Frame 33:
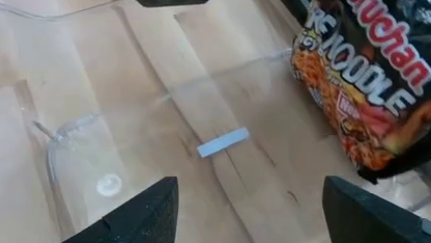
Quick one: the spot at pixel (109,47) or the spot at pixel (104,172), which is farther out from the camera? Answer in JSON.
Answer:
{"answer": "spot at pixel (109,47)"}
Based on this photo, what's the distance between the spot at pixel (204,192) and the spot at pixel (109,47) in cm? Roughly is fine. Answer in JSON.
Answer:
{"answer_cm": 15}
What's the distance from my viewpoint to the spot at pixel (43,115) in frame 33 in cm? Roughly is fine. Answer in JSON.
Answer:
{"answer_cm": 26}
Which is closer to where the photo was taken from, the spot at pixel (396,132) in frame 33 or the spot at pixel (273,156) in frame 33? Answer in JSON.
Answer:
{"answer": "spot at pixel (396,132) in frame 33"}
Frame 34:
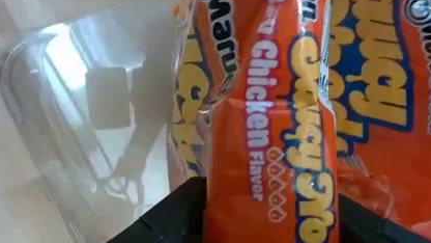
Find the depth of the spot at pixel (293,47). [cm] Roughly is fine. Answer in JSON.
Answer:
{"answer_cm": 7}
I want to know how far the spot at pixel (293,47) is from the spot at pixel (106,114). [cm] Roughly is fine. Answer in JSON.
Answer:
{"answer_cm": 14}
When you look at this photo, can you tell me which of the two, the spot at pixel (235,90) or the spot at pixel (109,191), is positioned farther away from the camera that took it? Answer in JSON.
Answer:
{"answer": "spot at pixel (109,191)"}
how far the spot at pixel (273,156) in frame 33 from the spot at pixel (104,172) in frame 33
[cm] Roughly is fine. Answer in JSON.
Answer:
{"answer_cm": 12}
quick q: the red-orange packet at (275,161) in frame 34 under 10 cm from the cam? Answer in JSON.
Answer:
{"answer": true}
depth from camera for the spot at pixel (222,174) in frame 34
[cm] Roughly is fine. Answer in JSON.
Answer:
{"answer_cm": 8}
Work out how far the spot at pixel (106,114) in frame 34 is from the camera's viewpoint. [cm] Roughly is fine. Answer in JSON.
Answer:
{"answer_cm": 19}
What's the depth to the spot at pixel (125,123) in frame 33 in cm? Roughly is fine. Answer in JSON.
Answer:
{"answer_cm": 26}
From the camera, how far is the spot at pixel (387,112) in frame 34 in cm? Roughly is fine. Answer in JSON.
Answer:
{"answer_cm": 12}
